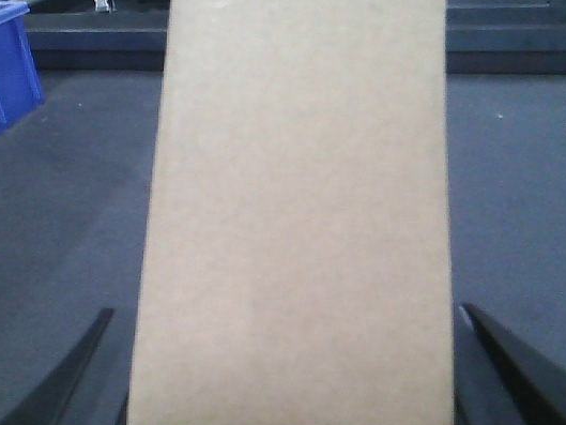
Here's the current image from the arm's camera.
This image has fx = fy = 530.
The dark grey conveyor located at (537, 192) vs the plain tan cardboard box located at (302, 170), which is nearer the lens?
Should be the plain tan cardboard box.
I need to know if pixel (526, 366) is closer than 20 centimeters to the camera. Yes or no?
yes
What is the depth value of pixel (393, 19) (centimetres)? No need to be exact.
Roughly 9 centimeters.
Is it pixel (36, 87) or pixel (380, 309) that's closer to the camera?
Pixel (380, 309) is closer.
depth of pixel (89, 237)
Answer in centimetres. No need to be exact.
I'd say 61 centimeters.
